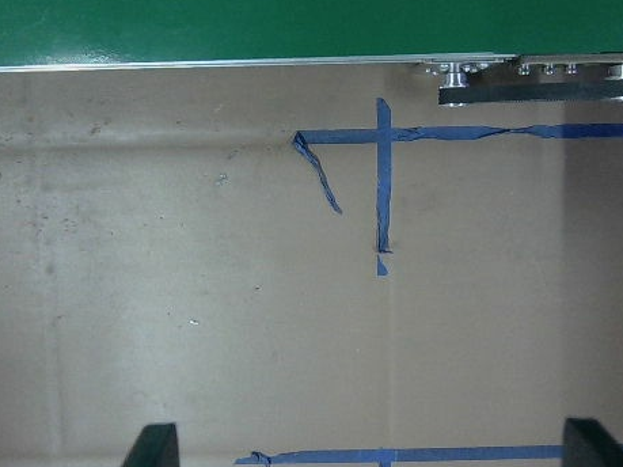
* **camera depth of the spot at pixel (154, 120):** 45.1 centimeters.
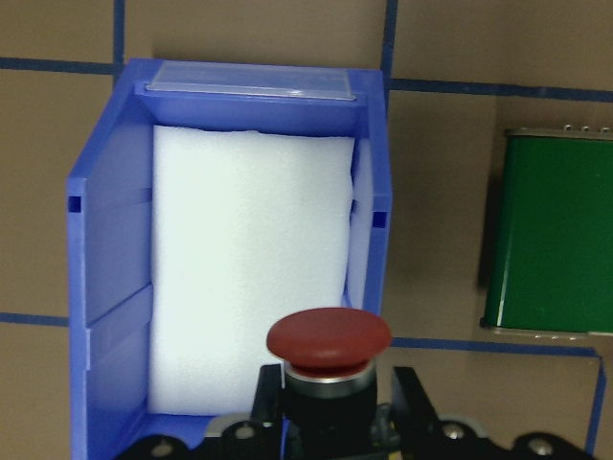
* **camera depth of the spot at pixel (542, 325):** 35.4 centimeters.
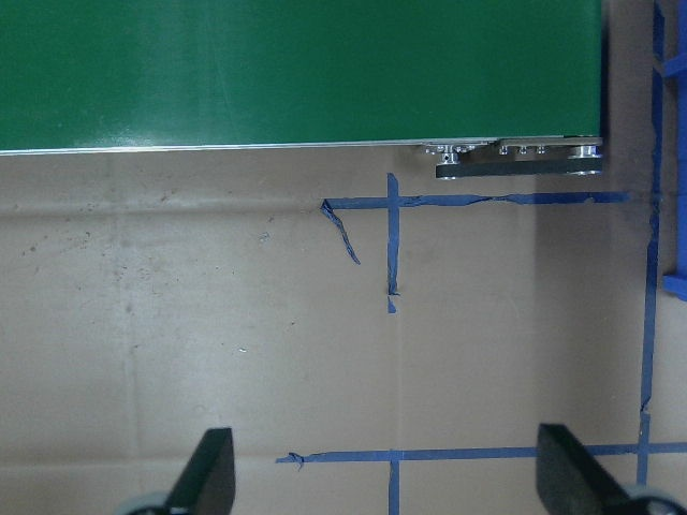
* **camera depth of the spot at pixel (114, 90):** 37.5 centimeters.
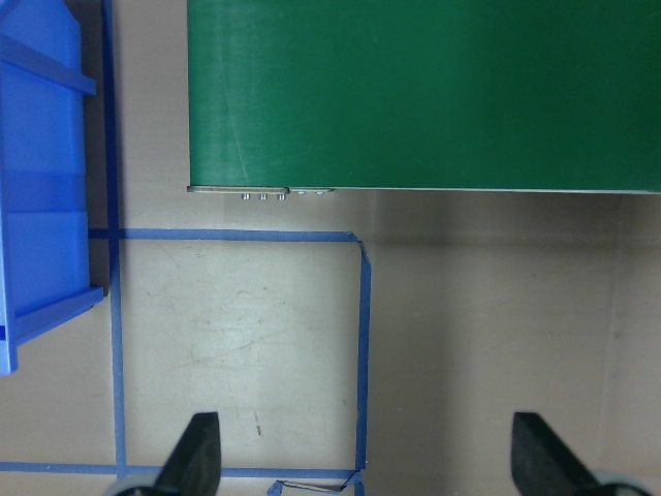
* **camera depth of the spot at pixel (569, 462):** 11.5 centimeters.
